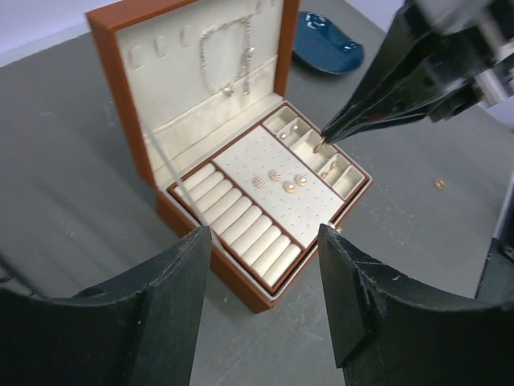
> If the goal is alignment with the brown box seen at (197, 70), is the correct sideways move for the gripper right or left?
left
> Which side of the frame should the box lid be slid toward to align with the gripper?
right
